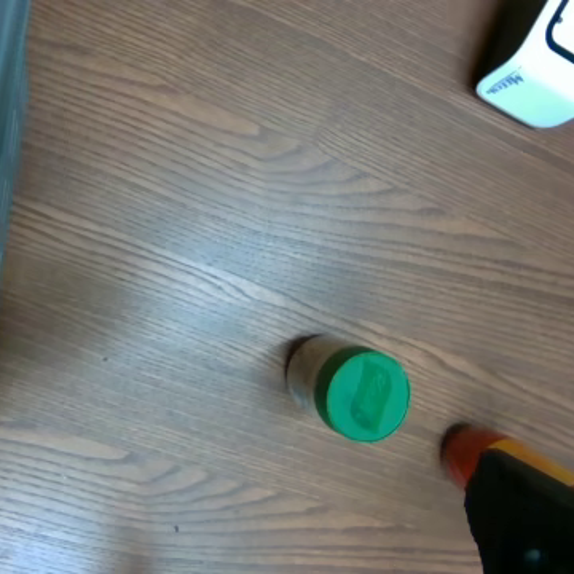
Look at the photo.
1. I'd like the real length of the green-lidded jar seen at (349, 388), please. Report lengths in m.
I'd guess 0.098 m.
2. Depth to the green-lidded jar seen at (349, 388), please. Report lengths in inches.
14.2 in from the camera.
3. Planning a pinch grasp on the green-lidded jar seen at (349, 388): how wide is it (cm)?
Roughly 5.9 cm.
